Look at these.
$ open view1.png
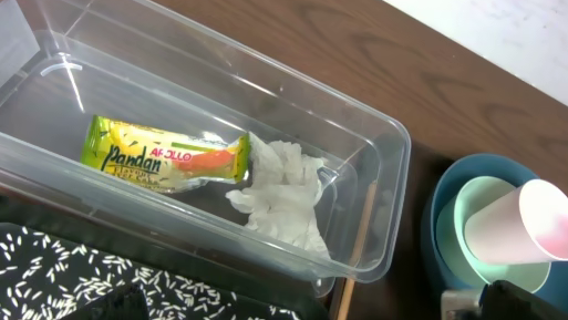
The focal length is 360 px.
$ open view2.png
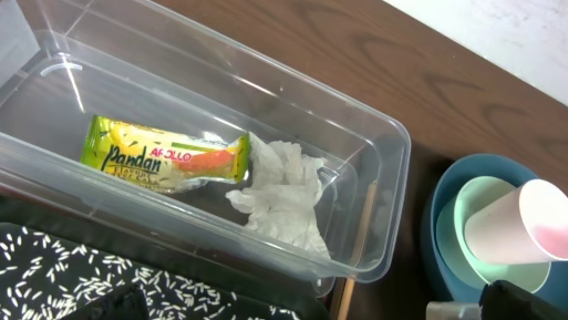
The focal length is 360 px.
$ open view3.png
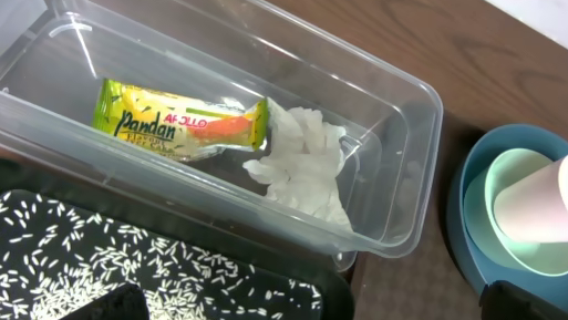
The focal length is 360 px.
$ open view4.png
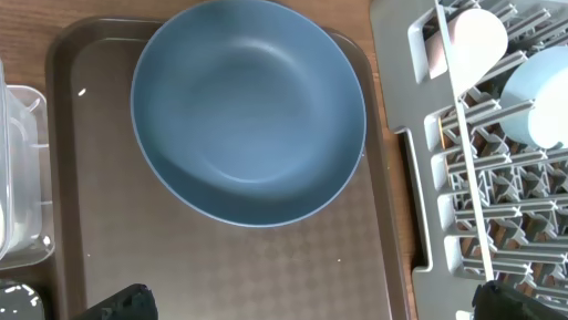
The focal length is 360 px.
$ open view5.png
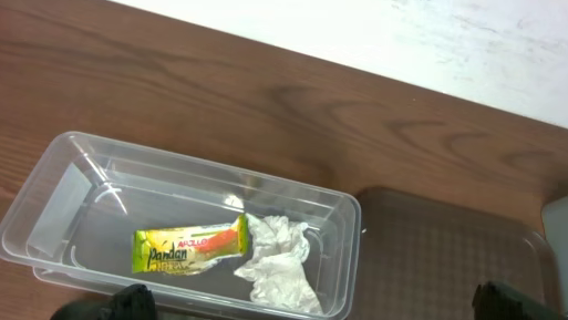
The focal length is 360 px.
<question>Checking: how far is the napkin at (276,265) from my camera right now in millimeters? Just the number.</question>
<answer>398</answer>
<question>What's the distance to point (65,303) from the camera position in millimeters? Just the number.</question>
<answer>396</answer>
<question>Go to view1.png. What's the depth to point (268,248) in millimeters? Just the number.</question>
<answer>226</answer>
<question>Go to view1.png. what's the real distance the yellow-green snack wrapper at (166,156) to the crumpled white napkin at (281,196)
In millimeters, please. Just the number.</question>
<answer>105</answer>
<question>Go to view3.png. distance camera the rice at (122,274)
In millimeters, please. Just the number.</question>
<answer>260</answer>
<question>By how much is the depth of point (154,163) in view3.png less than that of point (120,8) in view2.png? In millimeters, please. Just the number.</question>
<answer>82</answer>
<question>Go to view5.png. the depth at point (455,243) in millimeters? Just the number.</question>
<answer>482</answer>
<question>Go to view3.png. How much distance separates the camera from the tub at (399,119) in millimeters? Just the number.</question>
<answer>284</answer>
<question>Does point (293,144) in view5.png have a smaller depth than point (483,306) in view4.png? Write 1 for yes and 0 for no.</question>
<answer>0</answer>
